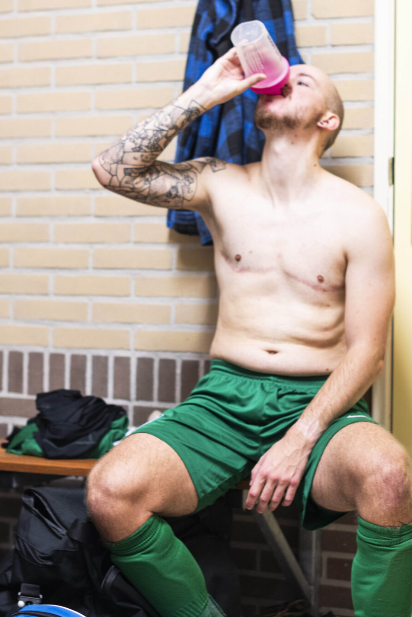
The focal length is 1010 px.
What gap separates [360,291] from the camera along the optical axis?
2422mm

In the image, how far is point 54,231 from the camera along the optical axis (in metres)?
3.09

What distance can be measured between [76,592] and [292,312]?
83 centimetres

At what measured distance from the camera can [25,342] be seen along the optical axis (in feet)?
10.3

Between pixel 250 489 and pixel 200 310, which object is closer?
pixel 250 489

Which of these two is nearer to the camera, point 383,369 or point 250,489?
point 250,489

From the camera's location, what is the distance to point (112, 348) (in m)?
3.02

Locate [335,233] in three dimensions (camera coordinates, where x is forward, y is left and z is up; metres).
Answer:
(2.46, -0.32, 0.18)

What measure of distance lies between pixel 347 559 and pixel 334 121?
3.85ft

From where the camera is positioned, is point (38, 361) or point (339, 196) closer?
point (339, 196)

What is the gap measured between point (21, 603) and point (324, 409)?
0.82 m

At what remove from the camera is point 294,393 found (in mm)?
2446

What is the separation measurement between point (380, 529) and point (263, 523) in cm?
49

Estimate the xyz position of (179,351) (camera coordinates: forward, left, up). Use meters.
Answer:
(2.94, 0.08, -0.13)

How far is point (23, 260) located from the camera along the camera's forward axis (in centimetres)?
313

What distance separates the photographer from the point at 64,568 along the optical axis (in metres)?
2.32

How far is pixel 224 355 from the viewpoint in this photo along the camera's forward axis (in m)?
2.55

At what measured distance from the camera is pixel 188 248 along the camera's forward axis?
2.93 m

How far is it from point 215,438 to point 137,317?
0.69 meters

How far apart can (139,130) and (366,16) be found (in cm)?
72

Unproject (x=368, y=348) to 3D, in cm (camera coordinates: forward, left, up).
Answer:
(238, -38, -9)
